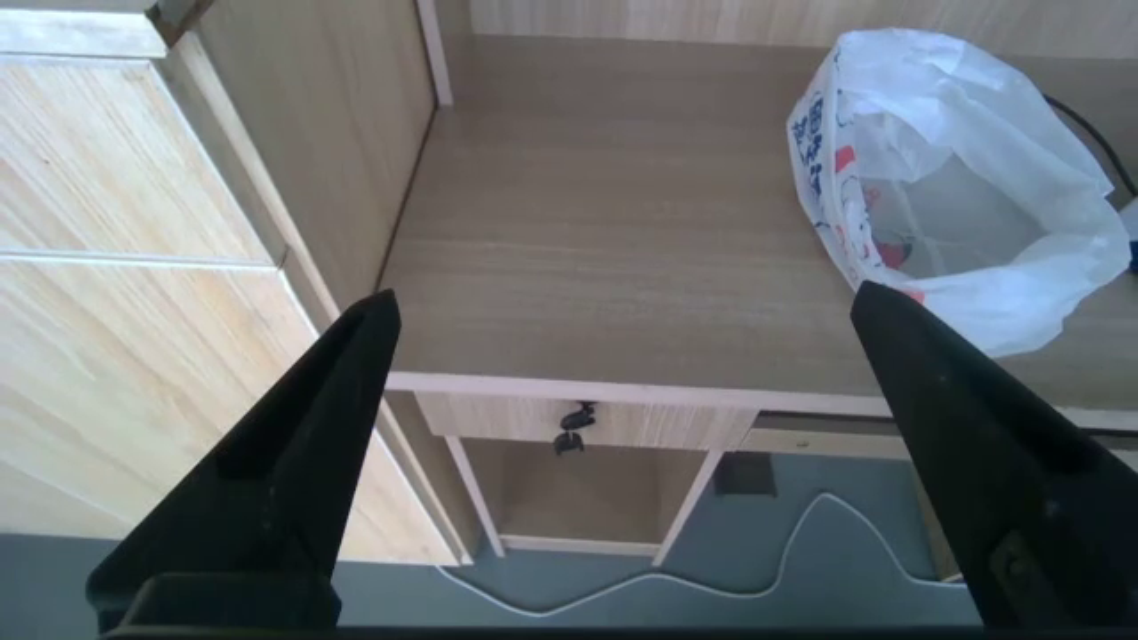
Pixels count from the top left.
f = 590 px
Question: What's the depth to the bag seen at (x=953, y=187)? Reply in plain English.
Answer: The camera sees the bag seen at (x=953, y=187) at a depth of 557 millimeters.

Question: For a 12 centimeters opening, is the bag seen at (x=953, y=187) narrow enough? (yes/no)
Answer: no

